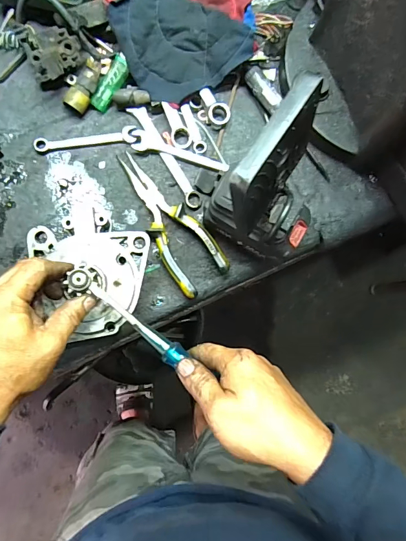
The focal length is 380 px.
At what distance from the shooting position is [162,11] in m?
0.454

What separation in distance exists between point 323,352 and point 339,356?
5.3 centimetres

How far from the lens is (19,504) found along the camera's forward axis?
47.18 inches

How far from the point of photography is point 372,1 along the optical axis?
0.365 meters

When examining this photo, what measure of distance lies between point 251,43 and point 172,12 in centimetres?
10.2

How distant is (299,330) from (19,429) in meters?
0.978

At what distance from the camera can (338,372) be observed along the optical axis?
50.82 inches

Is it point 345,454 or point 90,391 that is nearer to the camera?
point 345,454

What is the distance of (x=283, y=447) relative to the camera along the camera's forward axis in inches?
10.85

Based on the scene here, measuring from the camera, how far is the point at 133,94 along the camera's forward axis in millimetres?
468

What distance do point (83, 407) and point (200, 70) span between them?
108.2 centimetres

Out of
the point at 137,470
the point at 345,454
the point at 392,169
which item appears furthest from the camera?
the point at 137,470

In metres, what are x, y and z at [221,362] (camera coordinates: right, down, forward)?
(0.016, 0.080, 0.325)

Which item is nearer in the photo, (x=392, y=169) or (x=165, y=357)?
(x=165, y=357)

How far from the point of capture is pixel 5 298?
1.007 ft

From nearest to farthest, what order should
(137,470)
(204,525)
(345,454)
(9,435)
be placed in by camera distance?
1. (345,454)
2. (204,525)
3. (137,470)
4. (9,435)

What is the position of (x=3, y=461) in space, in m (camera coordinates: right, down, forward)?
(-0.634, 0.607, 1.194)

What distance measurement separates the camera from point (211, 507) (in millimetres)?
349

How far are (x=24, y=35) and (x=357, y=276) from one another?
1140mm

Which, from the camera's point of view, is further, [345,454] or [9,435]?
[9,435]

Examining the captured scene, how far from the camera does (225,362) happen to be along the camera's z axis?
32.2cm

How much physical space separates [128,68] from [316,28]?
237 mm

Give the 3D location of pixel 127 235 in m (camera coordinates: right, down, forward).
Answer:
(-0.084, -0.038, 0.414)
